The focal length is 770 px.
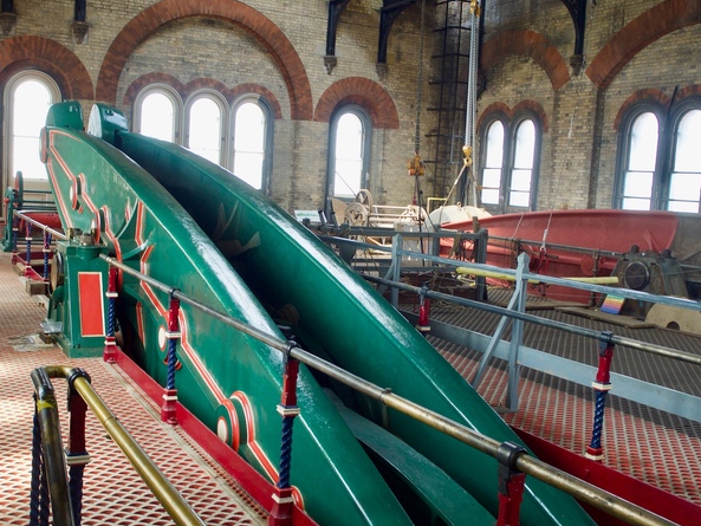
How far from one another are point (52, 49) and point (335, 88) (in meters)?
5.46

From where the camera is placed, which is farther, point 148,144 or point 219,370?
point 148,144

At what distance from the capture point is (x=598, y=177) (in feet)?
44.0

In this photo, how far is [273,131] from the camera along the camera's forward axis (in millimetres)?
15339

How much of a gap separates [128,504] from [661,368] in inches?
170

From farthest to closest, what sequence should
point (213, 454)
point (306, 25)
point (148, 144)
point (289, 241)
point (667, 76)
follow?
point (306, 25)
point (667, 76)
point (148, 144)
point (289, 241)
point (213, 454)

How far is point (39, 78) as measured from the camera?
1317cm

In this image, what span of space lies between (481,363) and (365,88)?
1214 cm

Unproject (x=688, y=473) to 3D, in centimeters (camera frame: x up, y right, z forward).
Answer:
(-98, 157, 363)

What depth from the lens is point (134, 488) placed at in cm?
277

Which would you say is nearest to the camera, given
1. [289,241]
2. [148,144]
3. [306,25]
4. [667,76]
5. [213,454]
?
[213,454]

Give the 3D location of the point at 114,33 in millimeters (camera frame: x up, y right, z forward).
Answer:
(4038, -4163, 13438)

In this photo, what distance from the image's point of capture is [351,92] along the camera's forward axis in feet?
51.9

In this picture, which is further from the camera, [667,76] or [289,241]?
[667,76]

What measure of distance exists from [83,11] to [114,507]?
12.2 metres

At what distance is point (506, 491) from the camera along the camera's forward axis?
148 centimetres

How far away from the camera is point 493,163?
1597 centimetres

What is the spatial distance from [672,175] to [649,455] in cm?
953

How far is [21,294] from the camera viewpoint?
7.03 metres

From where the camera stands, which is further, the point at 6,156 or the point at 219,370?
the point at 6,156

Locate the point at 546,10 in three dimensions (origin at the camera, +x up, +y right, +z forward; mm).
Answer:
(4654, 3605, 14309)

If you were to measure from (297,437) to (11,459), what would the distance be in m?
1.20

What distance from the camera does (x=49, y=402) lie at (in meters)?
1.44
